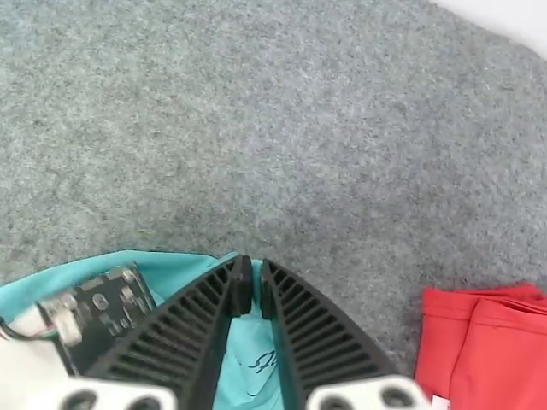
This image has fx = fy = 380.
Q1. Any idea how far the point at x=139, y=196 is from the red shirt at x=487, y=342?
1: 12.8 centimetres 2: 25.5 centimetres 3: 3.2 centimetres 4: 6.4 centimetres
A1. 2

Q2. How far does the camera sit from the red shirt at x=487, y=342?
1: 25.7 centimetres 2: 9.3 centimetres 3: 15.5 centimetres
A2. 1

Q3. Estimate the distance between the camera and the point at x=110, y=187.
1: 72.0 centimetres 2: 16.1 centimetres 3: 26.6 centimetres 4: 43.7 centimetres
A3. 3

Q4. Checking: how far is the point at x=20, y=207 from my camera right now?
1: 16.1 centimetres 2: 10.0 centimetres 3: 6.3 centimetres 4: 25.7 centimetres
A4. 4

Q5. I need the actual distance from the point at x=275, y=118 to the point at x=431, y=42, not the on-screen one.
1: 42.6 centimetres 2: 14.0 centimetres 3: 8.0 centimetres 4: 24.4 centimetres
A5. 2

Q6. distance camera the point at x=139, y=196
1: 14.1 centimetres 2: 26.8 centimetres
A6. 2

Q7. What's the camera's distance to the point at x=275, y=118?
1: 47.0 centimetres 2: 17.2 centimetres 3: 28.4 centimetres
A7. 3

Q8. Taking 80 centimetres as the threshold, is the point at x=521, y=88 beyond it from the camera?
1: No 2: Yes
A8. 1

